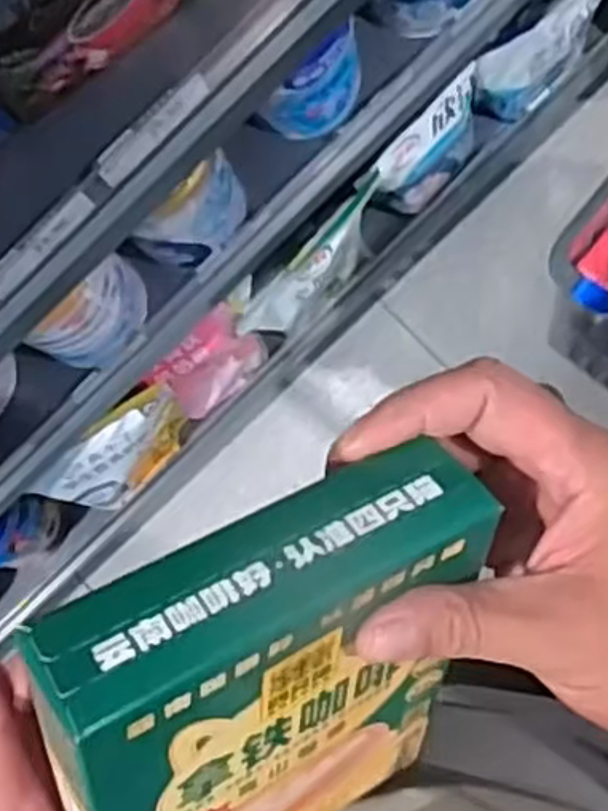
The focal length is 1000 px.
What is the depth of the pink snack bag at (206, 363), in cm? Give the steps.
Opposite edges: (260, 336), (182, 417)
Actual size: about 13.5 cm
Size in the image = sqrt((260 - 182)^2 + (417 - 336)^2) = 112 px
Depth = focal length * actual size / size in the image = 1000 * 13.5 / 112 = 120.5 cm
